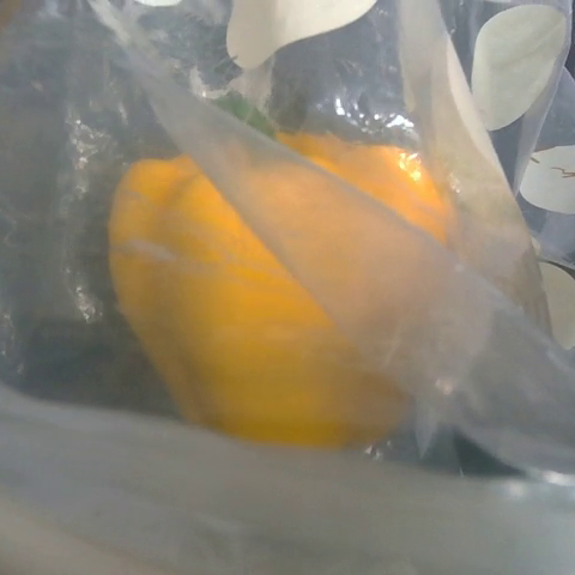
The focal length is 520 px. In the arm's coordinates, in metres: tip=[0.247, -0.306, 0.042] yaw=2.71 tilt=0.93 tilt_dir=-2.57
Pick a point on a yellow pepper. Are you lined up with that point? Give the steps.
Yellow pepper: pixel (271, 380)
Spot straight below the gripper: (293, 354)
Error right in the picture ≈ -0.022 m
Error up in the picture ≈ 0.002 m
Picture right, in the arm's axes = (cos(yaw), sin(yaw)) = (cos(2.71), sin(2.71)) = (-0.908, 0.418)
Picture up, in the arm's axes = (-sin(yaw), cos(yaw)) = (-0.418, -0.908)
Move = error right * picture right + error up * picture up = -0.022 * (-0.908, 0.418) + 0.002 * (-0.418, -0.908) = (0.019, -0.011) m
New position = tip + move = (0.247, -0.306) + (0.019, -0.011) = (0.266, -0.317) m
Distance to move = sqrt(0.019^2 + (-0.011)^2) = 0.022 m
Lined up (within 0.02 m)? 0.022 >= 0.02, so no
